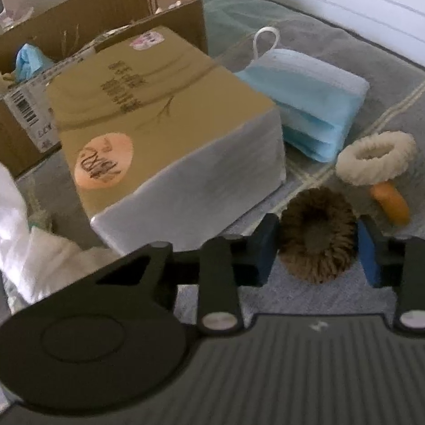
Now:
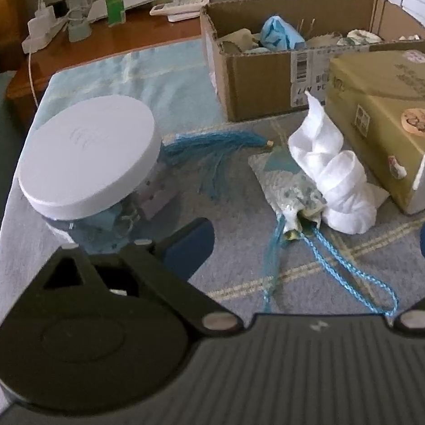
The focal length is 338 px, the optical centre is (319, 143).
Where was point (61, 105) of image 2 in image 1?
out of view
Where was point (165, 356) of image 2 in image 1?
on the gripper
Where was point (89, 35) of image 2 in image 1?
out of view
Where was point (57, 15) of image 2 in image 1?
out of view
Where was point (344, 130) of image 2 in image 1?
hidden
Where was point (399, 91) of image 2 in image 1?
[93, 110]
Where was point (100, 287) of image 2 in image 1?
on the gripper
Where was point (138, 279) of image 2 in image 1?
on the gripper
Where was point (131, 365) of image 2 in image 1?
on the gripper
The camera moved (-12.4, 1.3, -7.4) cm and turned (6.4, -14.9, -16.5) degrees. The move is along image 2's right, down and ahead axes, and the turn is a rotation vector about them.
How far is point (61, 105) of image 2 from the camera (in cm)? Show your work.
Same point in image 1: out of view, so can't triangulate
Depth by eye ≈ 30.4 cm
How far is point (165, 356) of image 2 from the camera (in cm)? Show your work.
Same point in image 1: it moves with the camera, so can't triangulate
Depth by eye ≈ 4.6 cm
